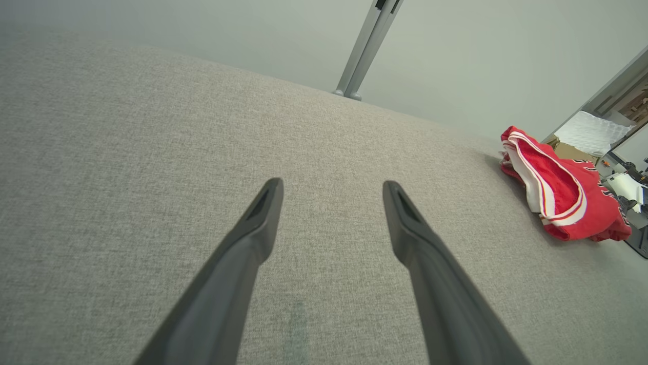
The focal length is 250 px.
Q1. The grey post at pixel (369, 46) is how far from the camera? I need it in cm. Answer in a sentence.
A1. The grey post at pixel (369, 46) has a depth from the camera of 63 cm.

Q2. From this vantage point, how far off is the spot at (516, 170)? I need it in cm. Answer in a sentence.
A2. Looking through the camera, the spot at (516, 170) is about 36 cm away.

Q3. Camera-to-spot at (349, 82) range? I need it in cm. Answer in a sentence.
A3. In this image, the depth of the spot at (349, 82) is roughly 70 cm.

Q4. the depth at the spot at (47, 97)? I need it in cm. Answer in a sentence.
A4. Relative to the camera, the spot at (47, 97) sits at a depth of 19 cm.

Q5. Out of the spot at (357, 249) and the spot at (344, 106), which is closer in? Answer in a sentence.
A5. In the depth comparison of the spot at (357, 249) and the spot at (344, 106), the closer one is the spot at (357, 249).

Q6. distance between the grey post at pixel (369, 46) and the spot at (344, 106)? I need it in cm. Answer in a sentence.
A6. The spot at (344, 106) lies at a distance from the grey post at pixel (369, 46) of about 38 cm.

